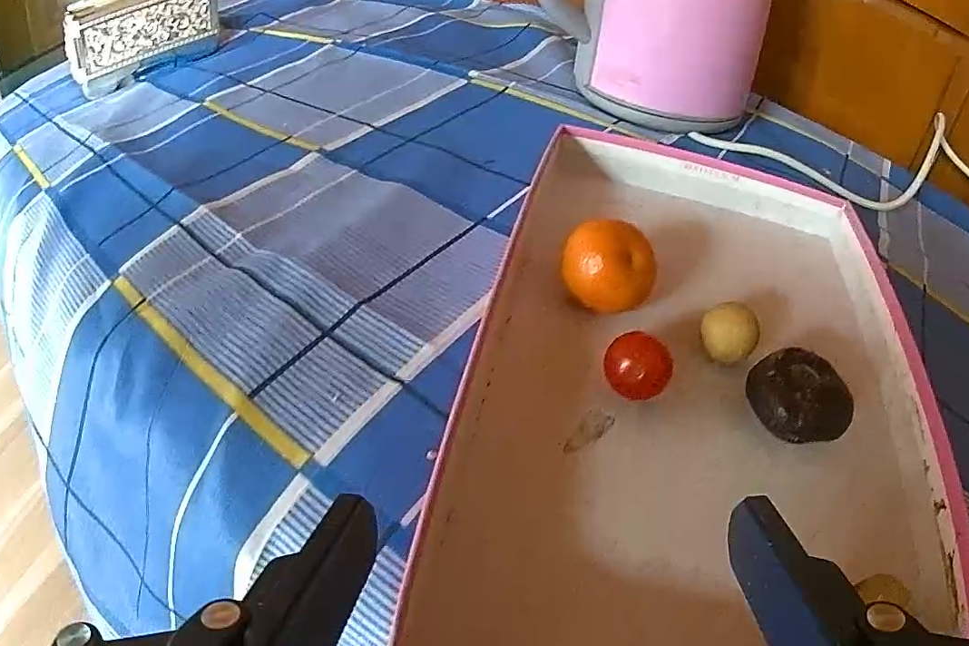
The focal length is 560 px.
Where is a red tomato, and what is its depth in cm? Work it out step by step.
Location: (638, 361)
Opposite edges: (613, 341), (662, 389)
Apparent size = sqrt((662 - 613)^2 + (389 - 341)^2) = 69 px
Physical size: about 2.5 cm
Depth = focal length * physical size / apparent size = 560 * 2.5 / 69 = 20.3 cm
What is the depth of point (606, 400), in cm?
21.0
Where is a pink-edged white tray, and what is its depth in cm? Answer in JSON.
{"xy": [572, 611], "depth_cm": 15.5}
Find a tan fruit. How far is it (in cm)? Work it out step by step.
Location: (729, 328)
Opposite edges: (717, 306), (743, 359)
Apparent size = sqrt((743 - 717)^2 + (359 - 306)^2) = 59 px
Physical size: about 2.4 cm
Depth = focal length * physical size / apparent size = 560 * 2.4 / 59 = 22.8 cm
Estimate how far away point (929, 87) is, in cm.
40.5
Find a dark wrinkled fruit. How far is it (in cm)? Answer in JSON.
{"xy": [799, 395], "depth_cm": 19.7}
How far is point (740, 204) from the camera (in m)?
0.317
